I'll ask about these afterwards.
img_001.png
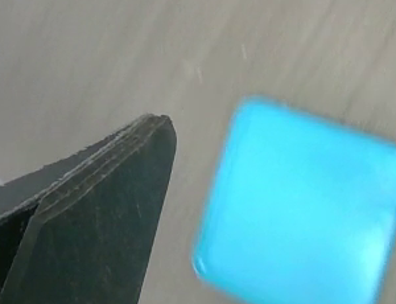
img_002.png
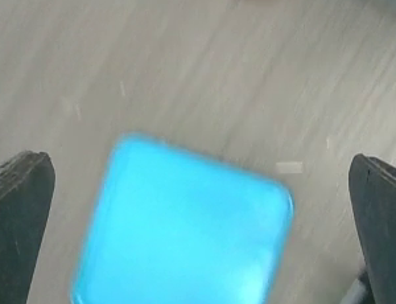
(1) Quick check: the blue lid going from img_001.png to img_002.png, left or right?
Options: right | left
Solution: left
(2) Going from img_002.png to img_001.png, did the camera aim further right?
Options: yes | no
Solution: no
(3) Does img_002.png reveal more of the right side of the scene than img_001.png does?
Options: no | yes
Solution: yes
